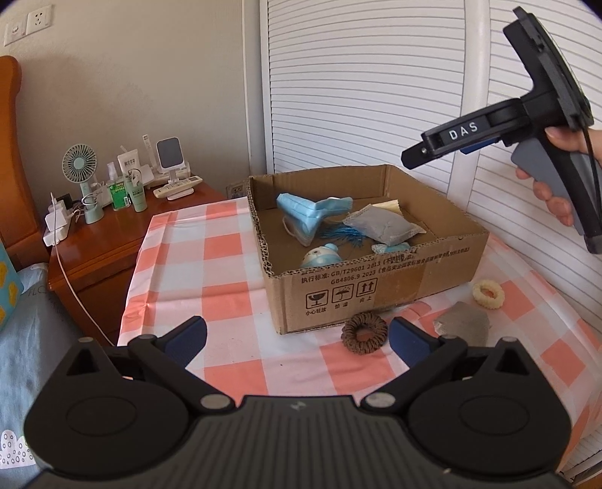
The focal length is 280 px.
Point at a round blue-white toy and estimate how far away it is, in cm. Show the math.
Location: (322, 256)
Opposite edges: (303, 259), (337, 252)
Apparent size = √((337 - 303)² + (259 - 252)²) = 35 px
Actual size ≈ 3.4 cm
Depth = focal length × actual size / apparent size = 280 × 3.4 / 35 = 27.2 cm
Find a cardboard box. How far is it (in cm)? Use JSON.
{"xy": [376, 290], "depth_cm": 25.5}
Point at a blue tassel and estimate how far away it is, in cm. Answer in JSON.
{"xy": [346, 235], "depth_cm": 36.2}
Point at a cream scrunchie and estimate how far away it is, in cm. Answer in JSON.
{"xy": [488, 295], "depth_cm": 28.2}
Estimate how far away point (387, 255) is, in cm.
23.4
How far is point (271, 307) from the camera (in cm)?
24.3
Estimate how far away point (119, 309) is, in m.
0.535
